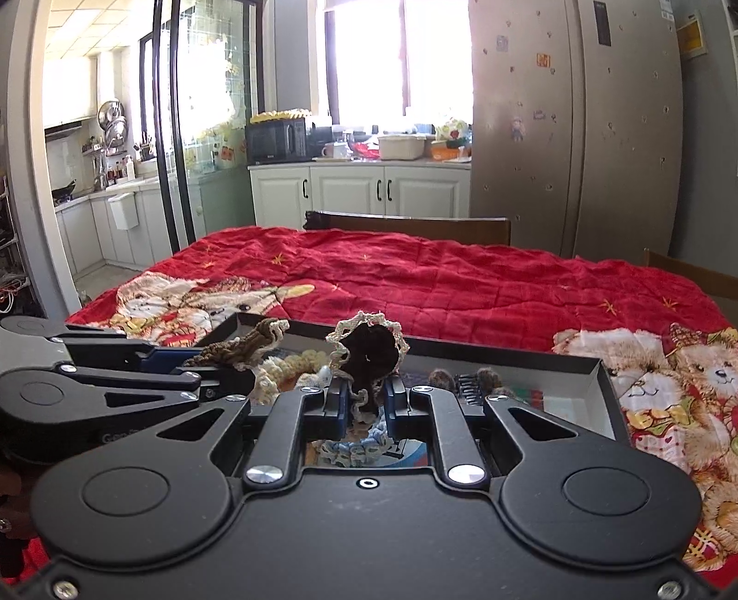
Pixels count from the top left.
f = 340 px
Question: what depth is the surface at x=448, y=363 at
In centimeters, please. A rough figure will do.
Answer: 25 centimeters

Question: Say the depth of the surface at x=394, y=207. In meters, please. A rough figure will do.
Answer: 1.77 meters

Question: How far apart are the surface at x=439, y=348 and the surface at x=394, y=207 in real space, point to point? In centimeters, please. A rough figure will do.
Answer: 159 centimeters

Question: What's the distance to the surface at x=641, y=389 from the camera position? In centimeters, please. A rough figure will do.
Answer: 22 centimeters

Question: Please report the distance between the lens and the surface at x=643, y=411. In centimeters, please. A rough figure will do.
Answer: 20 centimeters

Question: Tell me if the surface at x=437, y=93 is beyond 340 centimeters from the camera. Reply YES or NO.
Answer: NO

